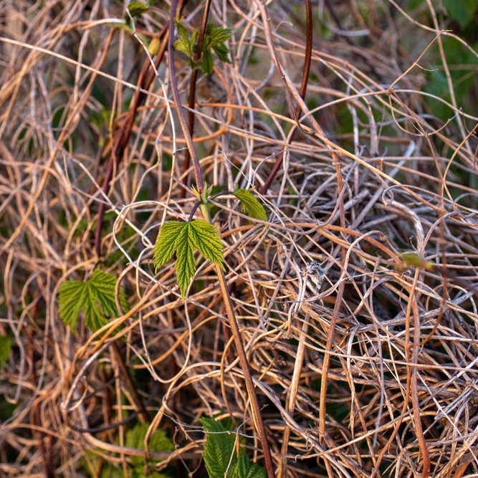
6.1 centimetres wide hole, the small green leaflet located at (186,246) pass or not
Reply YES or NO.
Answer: YES
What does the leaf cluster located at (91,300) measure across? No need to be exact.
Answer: Width-wise, the leaf cluster located at (91,300) comes in at 5 centimetres.
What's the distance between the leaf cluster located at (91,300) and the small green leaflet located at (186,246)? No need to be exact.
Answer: distance from the leaf cluster located at (91,300) to the small green leaflet located at (186,246) is roughly 11 centimetres
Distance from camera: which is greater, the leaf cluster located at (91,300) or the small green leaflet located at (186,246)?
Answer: Measured from the camera, the farther of the leaf cluster located at (91,300) and the small green leaflet located at (186,246) is the leaf cluster.
